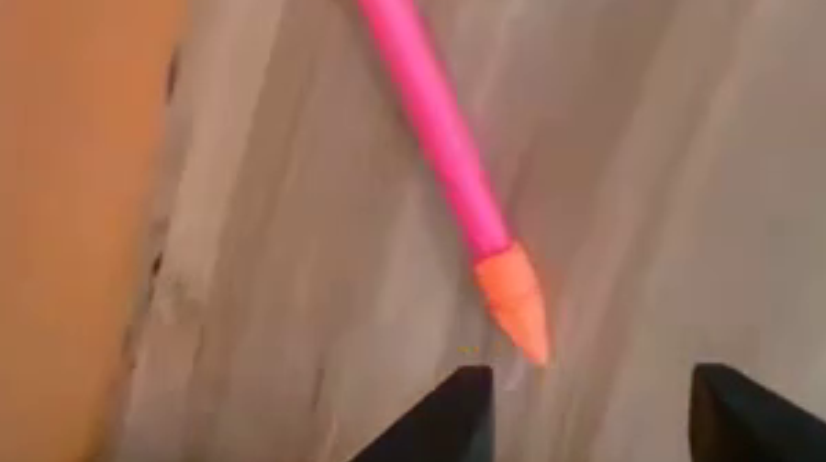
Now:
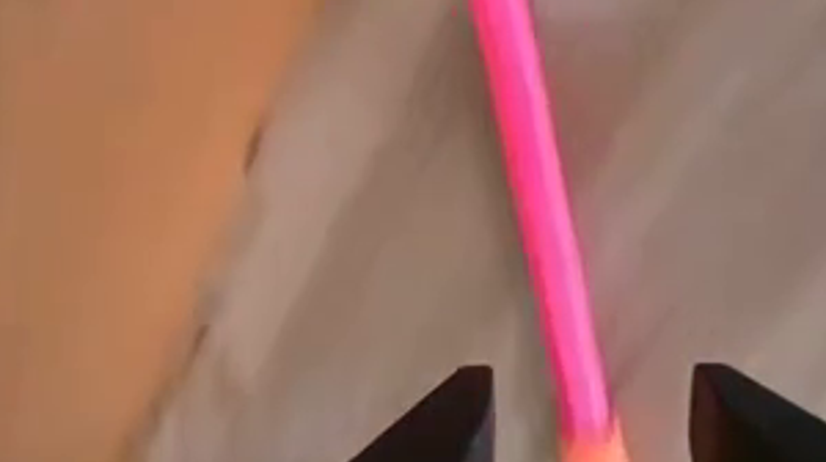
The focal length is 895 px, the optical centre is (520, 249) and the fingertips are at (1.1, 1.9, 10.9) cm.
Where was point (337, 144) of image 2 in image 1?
[242, 49]
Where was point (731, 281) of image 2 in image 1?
[576, 119]
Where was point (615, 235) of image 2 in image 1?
[476, 91]
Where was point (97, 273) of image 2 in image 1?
[57, 224]
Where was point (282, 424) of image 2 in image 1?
[239, 331]
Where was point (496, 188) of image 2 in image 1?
[374, 67]
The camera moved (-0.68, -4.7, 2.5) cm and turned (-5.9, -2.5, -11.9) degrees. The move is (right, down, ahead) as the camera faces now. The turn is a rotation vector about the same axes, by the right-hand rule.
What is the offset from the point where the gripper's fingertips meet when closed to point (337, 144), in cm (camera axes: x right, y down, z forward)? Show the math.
Same point in image 1: (242, 49)
Lens distortion: small
Without the rotation = (242, 49) rotated by (5.9, 2.5, 11.9) degrees = (333, -98)
Shift in y = -98 − 144 = -242 px
Pixels from centre = -98 − 249 = -347 px
Depth = (focal length × move down − pixels from centre × move ahead) ÷ shift = (895 × (-4.7) − (-347) × 2.5) ÷ (-242) = (-4206.5 − (-867.5)) ÷ (-242) = -3339 ÷ (-242) = 13.8 cm
Right of the camera = (x − centre x) × depth ÷ focal length = (337 − 520) × 13.8 ÷ 895 = -2.8 cm
Down from the camera = (y − centre y) × depth ÷ focal length = (144 − 249) × 13.8 ÷ 895 = -1.6 cm
From the fingertips = (right, down, depth) − fingertips = (-2.8, -1.6, 13.8) − (1.1, 1.9, 10.9) = (-3.9, -3.5, 2.9) cm
Between the fingers? no
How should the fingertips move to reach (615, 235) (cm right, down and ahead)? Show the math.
Same point in image 1: (476, 91)
Lens distortion: small
Without the rotation = (476, 91) rotated by (5.9, 2.5, 11.9) degrees = (558, -7)
Shift in y = -7 − 235 = -242 px
Pixels from centre = -7 − 249 = -256 px
Depth = (focal length × move down − pixels from centre × move ahead) ÷ shift = (895 × (-4.7) − (-256) × 2.5) ÷ (-242) = (-4206.5 − (-640)) ÷ (-242) = -3566.5 ÷ (-242) = 14.7 cm
Right of the camera = (x − centre x) × depth ÷ focal length = (615 − 520) × 14.7 ÷ 895 = 1.6 cm
Down from the camera = (y − centre y) × depth ÷ focal length = (235 − 249) × 14.7 ÷ 895 = -0.2 cm
From the fingertips = (right, down, depth) − fingertips = (1.6, -0.2, 14.7) − (1.1, 1.9, 10.9) = (0.5, -2.1, 3.8) cm
Between the fingers? no
